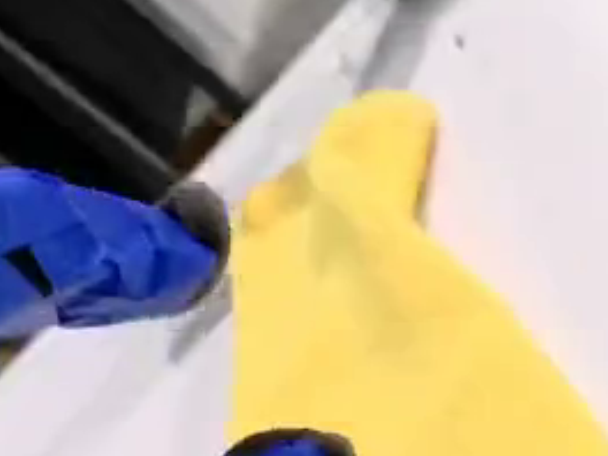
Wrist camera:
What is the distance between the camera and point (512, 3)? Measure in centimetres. Roughly 38.6 centimetres.
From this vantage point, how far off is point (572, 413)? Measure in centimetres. Roughly 22.1 centimetres.
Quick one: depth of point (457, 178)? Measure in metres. Roughly 0.349 metres.
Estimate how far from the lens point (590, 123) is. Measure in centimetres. Roughly 30.7 centimetres.
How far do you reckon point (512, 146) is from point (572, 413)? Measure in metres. Roughly 0.131 metres.
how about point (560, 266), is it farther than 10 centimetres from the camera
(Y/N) Y.
